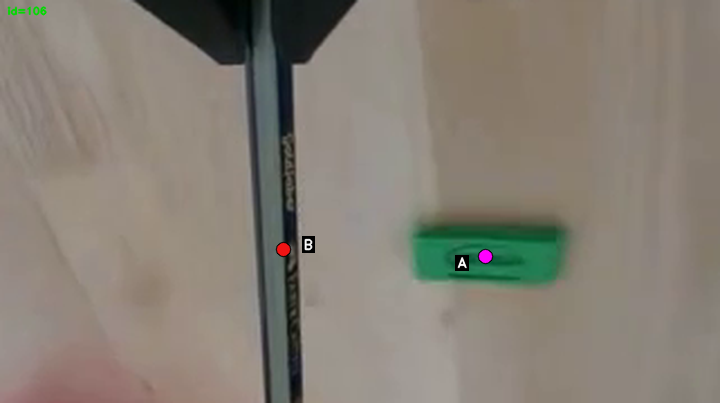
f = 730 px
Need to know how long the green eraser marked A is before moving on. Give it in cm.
4.7
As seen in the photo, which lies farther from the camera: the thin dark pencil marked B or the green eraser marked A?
green eraser
